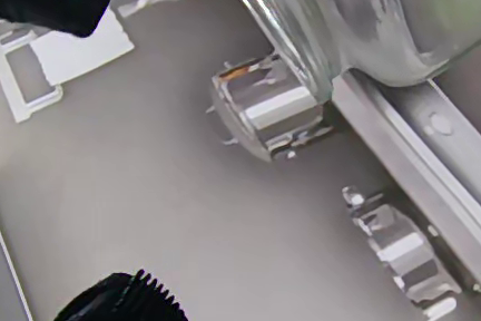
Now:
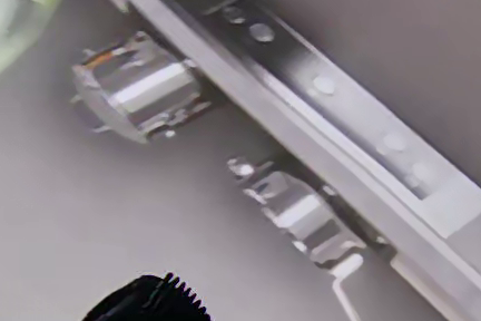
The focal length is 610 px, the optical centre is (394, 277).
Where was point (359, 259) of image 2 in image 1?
[453, 303]
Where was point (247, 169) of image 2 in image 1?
[358, 199]
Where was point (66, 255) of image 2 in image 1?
[185, 258]
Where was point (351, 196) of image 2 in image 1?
[452, 239]
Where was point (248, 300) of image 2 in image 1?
out of view
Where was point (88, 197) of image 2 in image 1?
[211, 205]
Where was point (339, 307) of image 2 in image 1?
out of view
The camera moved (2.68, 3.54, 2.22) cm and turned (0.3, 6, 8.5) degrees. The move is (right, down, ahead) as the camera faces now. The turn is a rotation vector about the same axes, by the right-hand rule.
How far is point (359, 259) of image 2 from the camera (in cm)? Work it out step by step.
Match in image 1: (453, 303)
Lens distortion: small
Without the rotation = (453, 303) rotated by (-0.3, -6, -8.5) degrees = (393, 302)
Shift in y = 302 − 259 = 43 px
Pixels from centre = 302 − 277 = 25 px
Depth = (focal length × move down − pixels from centre × move ahead) ÷ shift = (610 × 3.54 − 25 × 2.22) ÷ 43 = (2159.4 − 55.5) ÷ 43 = 2103.9 ÷ 43 = 48.9 cm
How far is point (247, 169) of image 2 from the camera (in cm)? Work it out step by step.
Match in image 1: (358, 199)
Lens distortion: small
Without the rotation = (358, 199) rotated by (-0.3, -6, -8.5) degrees = (282, 212)
Shift in y = 212 − 169 = 43 px
Pixels from centre = 212 − 277 = -65 px
Depth = (focal length × move down − pixels from centre × move ahead) ÷ shift = (610 × 3.54 − (-65) × 2.22) ÷ 43 = (2159.4 − (-144.3)) ÷ 43 = 2303.7 ÷ 43 = 53.6 cm
